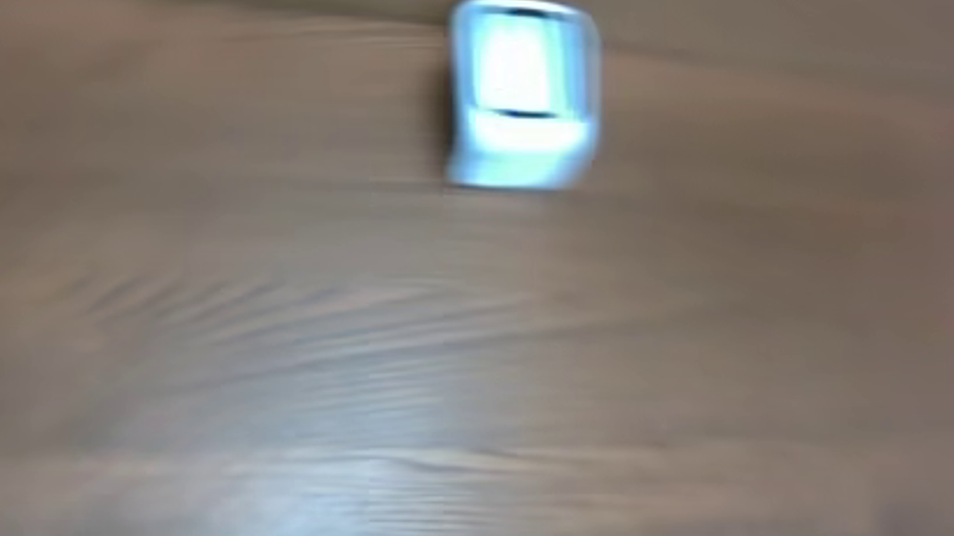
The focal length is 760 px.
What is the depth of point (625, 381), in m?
0.573
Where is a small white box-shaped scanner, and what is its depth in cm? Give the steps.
Position in the image: (525, 42)
Edges: (523, 1), (523, 186)
Size in pixels = 186 - 1 = 185 px
True size ≈ 13.9 cm
Distance = focal length × true size / size in pixels = 760 × 13.9 / 185 = 57.1 cm
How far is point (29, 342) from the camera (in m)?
0.488
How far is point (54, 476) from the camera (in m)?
0.461
